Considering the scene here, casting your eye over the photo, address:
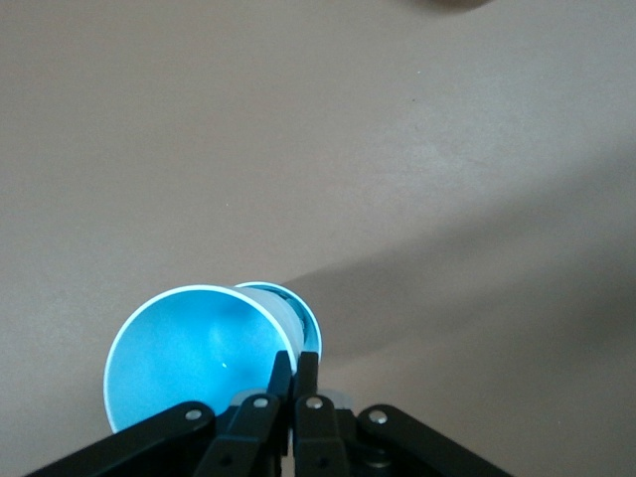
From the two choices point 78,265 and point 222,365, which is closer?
point 222,365

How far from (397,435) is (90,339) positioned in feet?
0.95

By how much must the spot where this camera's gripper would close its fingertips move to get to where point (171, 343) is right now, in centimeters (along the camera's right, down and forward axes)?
(-5.9, -1.6, 1.3)

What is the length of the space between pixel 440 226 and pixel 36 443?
364 mm

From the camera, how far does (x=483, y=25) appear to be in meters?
0.32

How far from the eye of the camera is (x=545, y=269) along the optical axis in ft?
1.02

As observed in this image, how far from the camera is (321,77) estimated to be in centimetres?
31.8

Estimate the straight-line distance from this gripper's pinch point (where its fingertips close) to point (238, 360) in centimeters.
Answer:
5.9

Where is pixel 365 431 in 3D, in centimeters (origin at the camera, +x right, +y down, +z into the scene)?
(1.2, 5.3, 10.7)

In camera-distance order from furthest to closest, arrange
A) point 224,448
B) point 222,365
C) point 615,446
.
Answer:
point 615,446 > point 222,365 > point 224,448

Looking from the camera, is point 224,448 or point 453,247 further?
point 453,247

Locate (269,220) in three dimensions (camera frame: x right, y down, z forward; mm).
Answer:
(-41, -18, 311)

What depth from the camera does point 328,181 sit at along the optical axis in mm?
313

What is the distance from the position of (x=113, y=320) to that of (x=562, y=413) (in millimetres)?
367

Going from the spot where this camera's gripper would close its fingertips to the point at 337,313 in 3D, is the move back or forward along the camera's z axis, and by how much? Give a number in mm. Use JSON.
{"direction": "forward", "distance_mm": 143}

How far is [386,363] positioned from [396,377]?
0.044ft

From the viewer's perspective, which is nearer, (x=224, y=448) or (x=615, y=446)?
(x=224, y=448)

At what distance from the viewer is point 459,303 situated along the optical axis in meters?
0.31

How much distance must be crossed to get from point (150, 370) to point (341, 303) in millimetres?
169

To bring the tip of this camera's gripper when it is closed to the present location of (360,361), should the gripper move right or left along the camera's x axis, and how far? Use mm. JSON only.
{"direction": "right", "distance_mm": 41}

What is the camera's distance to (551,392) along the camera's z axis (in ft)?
1.00

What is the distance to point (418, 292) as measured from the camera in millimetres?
309

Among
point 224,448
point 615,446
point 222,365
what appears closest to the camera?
point 224,448

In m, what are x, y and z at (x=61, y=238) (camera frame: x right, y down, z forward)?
(-0.210, -0.003, 0.309)

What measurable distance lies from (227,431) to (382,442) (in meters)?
0.04

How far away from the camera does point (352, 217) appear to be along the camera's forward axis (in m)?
0.31

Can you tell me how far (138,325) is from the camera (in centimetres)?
16.0
